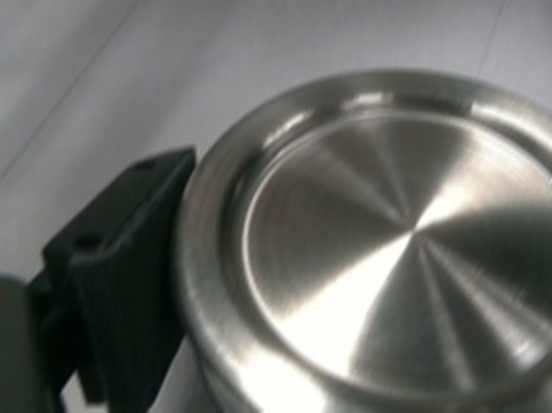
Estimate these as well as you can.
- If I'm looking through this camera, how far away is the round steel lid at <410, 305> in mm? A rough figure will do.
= 71
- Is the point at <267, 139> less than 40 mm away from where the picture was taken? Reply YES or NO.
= NO
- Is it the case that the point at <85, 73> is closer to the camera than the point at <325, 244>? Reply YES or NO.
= NO
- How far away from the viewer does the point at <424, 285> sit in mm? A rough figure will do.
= 72
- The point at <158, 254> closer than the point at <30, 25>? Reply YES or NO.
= YES
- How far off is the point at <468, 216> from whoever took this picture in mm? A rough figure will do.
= 76
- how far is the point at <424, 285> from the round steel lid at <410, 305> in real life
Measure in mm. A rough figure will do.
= 4
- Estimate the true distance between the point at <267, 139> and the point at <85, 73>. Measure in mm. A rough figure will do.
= 75
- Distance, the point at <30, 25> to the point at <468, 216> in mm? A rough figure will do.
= 130
